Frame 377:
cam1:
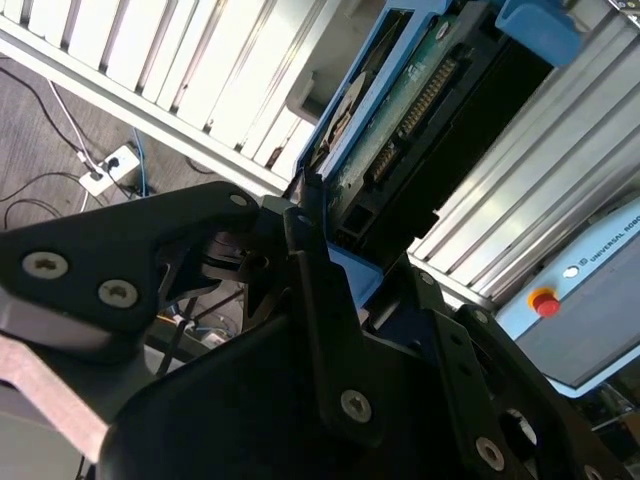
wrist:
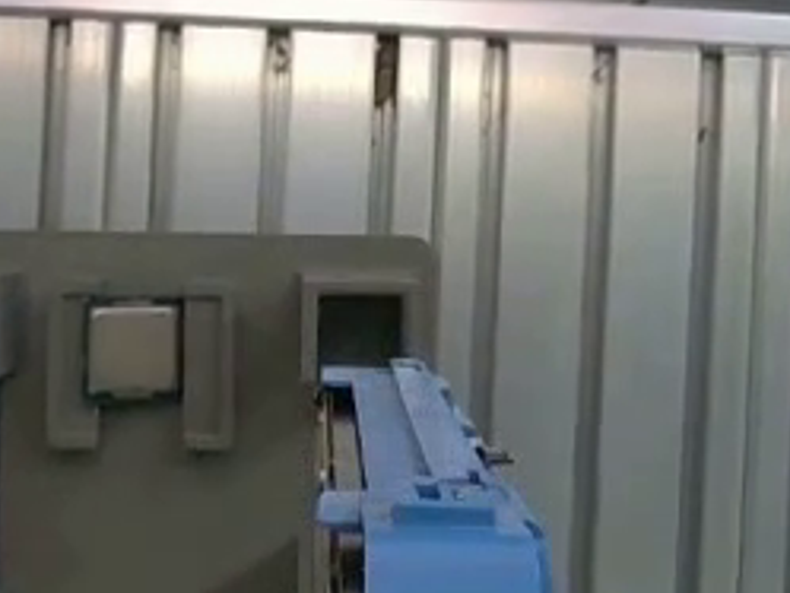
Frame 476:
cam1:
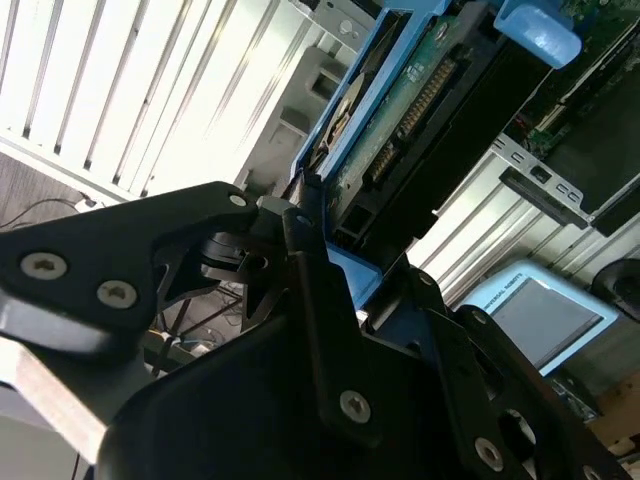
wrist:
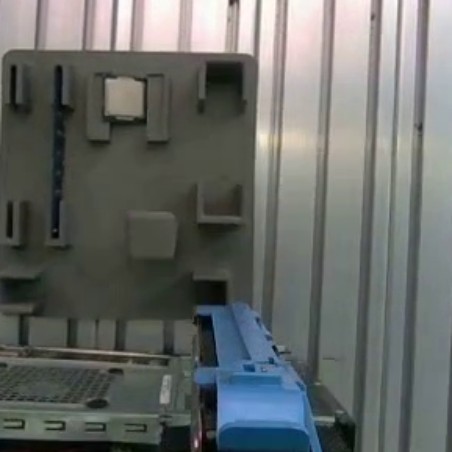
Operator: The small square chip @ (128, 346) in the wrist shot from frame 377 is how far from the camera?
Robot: 44.0 centimeters
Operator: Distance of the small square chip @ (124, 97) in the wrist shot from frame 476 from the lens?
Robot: 49.8 centimeters
